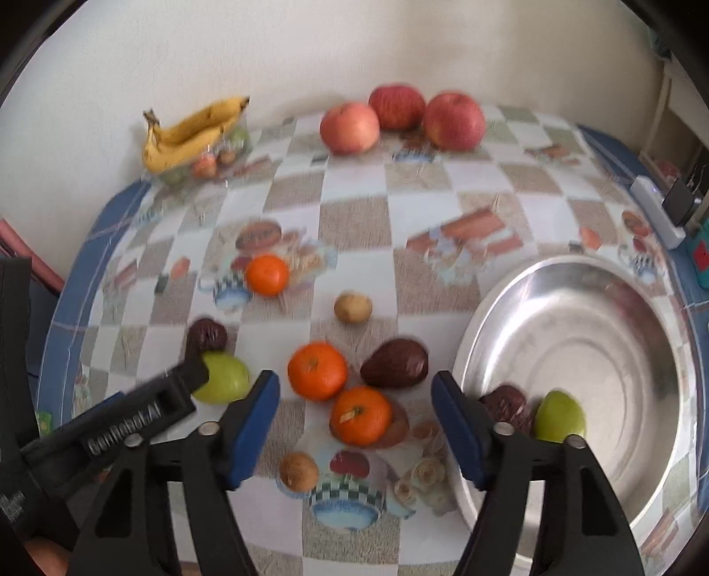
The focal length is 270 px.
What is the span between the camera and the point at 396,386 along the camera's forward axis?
165mm

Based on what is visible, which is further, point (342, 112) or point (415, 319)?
point (342, 112)

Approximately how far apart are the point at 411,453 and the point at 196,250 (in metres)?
0.302

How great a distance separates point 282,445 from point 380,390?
8.3cm

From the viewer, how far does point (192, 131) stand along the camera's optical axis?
1.019ft

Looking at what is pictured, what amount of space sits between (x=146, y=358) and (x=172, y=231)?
181 millimetres

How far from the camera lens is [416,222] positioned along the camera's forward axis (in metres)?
0.237

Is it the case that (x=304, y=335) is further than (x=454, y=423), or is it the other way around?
(x=304, y=335)

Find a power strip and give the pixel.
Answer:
(656, 217)

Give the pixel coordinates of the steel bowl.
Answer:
[620,319]

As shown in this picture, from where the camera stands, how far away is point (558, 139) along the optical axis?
279 mm

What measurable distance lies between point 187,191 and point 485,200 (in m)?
0.429

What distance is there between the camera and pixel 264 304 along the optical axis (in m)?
0.233

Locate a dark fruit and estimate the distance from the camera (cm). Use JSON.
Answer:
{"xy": [505, 405], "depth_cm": 13.5}

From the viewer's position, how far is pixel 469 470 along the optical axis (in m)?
0.068

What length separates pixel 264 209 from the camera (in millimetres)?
284

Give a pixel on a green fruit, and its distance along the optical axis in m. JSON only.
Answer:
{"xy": [560, 417], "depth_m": 0.122}

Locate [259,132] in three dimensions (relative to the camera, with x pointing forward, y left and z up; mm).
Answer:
(401, 169, 311)

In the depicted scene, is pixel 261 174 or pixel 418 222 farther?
pixel 261 174

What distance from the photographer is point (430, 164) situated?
27.3 centimetres

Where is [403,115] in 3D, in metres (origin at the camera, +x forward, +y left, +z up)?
(0.294, -0.067, 0.251)
